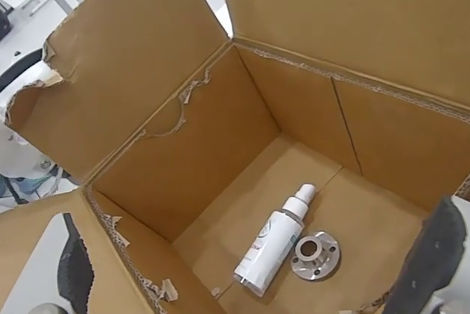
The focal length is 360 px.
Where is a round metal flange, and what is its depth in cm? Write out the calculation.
Pixel: (315, 256)
Endpoints: (292, 256), (340, 256)
Apparent size = 340 - 292 = 48 px
Actual size ≈ 5.0 cm
Depth = focal length × actual size / apparent size = 360 × 5.0 / 48 = 37.5 cm
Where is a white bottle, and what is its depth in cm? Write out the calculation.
Pixel: (255, 271)
Endpoints: (246, 286), (309, 184)
Apparent size = √((309 - 246)² + (286 - 184)²) = 120 px
Actual size ≈ 13.6 cm
Depth = focal length × actual size / apparent size = 360 × 13.6 / 120 = 40.8 cm
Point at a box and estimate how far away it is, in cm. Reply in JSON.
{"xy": [388, 66], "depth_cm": 25.8}
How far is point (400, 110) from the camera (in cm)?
26.5
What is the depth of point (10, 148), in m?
0.345
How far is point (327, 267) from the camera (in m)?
0.368
